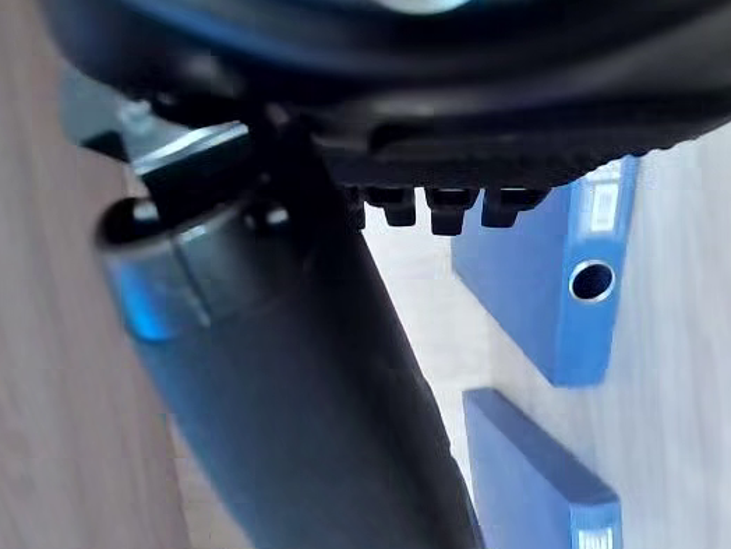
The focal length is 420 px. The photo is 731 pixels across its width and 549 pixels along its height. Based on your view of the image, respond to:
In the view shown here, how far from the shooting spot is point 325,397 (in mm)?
62

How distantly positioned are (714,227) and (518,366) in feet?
0.901

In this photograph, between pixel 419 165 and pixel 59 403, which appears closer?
pixel 419 165

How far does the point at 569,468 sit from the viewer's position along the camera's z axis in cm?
32.4

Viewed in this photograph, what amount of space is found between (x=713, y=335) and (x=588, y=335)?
8.9 cm

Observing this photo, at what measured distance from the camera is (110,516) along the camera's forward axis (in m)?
0.398

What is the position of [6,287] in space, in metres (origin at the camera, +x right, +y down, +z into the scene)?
(-0.250, 0.008, 0.313)

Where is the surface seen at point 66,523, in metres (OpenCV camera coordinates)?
(-0.228, 0.189, 0.343)

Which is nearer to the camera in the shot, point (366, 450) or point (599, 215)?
point (366, 450)

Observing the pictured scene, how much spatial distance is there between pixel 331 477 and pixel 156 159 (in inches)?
2.02

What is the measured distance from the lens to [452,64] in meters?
0.047

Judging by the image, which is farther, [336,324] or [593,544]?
[593,544]

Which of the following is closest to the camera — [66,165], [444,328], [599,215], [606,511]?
[599,215]

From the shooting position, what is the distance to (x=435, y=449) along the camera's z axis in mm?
77

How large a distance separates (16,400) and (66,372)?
57 millimetres

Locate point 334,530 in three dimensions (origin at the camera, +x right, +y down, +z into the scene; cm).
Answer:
(-0.5, 4.1, 7.0)

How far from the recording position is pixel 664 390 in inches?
8.79

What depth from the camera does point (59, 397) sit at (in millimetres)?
353

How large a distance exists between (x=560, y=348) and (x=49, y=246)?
406 millimetres

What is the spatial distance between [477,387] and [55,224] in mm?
445

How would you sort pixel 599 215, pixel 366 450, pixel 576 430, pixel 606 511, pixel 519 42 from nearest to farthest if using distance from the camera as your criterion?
pixel 519 42, pixel 366 450, pixel 599 215, pixel 606 511, pixel 576 430

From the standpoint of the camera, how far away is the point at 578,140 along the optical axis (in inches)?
2.33

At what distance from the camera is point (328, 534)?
0.071 m
